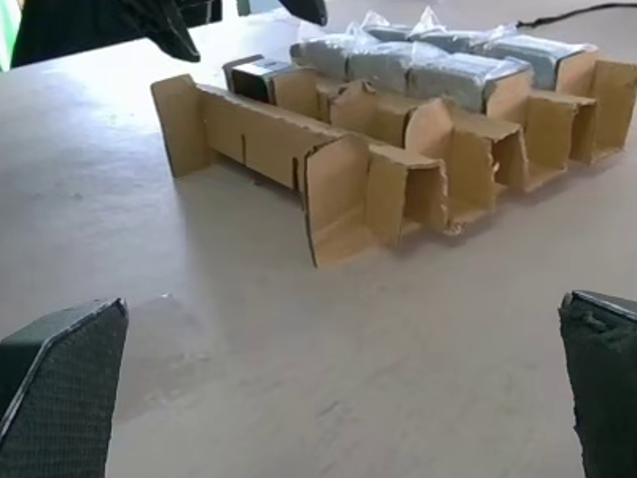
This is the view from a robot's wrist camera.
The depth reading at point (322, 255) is 24.5 cm.
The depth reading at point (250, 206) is 30.2 cm.
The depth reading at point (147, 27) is 36.7 cm.
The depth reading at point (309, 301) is 22.6 cm.
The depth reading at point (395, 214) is 23.8 cm.
